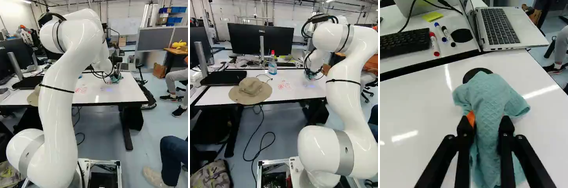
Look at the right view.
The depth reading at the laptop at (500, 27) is 35 centimeters.
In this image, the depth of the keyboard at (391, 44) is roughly 32 centimeters.
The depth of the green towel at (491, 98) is 12 centimeters.
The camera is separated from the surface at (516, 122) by 19 centimeters.
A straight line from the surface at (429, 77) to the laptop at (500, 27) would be 31 centimeters long.
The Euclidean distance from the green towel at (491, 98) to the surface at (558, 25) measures 275 centimeters.
